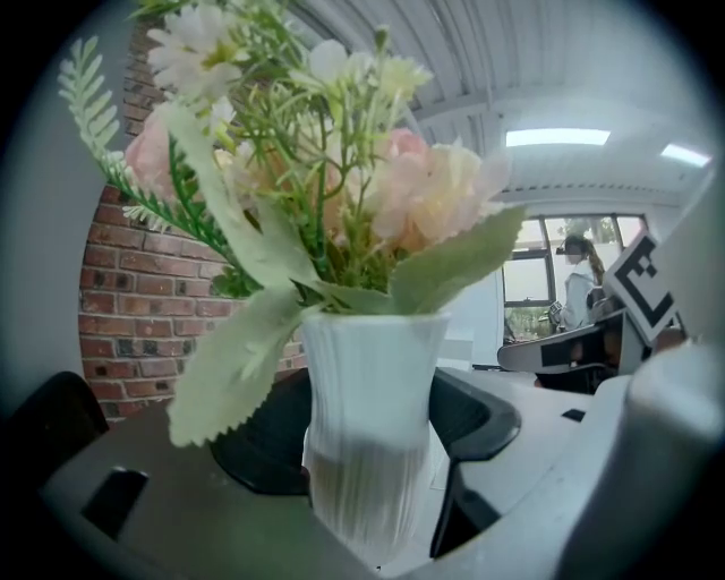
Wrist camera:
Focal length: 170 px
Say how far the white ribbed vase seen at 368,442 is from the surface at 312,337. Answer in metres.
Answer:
0.057 metres
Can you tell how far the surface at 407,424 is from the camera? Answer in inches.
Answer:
2.6 inches
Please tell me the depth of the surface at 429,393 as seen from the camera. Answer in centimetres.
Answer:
7.7 centimetres
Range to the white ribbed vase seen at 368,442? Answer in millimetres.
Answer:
63 millimetres
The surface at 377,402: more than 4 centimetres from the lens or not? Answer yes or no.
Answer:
Yes
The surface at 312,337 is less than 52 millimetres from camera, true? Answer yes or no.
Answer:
No
